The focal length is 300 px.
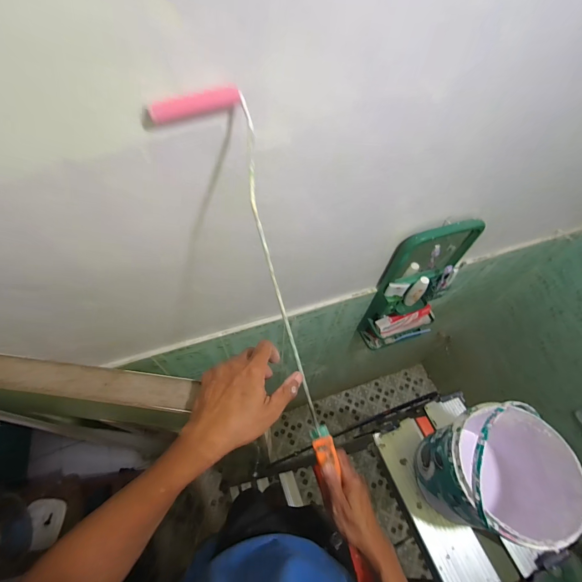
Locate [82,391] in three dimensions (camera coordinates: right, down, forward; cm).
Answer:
(-24.3, 11.8, 34.0)

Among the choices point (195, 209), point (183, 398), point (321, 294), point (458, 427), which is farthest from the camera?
point (321, 294)

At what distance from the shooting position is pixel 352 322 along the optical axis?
4.029 feet

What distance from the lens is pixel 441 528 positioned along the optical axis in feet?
1.616

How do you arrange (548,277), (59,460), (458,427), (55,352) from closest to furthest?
(458,427) < (55,352) < (548,277) < (59,460)

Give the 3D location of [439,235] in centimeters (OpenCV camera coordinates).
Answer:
(38.8, -14.2, 80.5)

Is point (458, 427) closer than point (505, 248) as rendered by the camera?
Yes

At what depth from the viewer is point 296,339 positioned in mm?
1109

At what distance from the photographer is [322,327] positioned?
44.53 inches

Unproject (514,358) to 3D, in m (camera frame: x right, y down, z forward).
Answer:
(1.259, 0.386, 1.718)

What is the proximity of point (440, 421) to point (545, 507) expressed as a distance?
0.572 ft

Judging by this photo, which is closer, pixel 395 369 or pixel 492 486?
pixel 492 486

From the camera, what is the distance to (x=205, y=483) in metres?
2.008

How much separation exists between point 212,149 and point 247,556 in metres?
0.575

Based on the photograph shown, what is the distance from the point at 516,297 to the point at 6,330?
2.073 m

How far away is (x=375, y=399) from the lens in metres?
2.423

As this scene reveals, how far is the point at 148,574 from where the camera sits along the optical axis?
1.589 meters

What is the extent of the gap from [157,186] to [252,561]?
0.553 m

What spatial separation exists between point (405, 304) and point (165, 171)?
2.926 ft

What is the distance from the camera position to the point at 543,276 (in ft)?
4.906

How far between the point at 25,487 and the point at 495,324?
3113 millimetres

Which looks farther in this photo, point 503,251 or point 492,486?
point 503,251

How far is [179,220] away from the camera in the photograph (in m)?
0.529
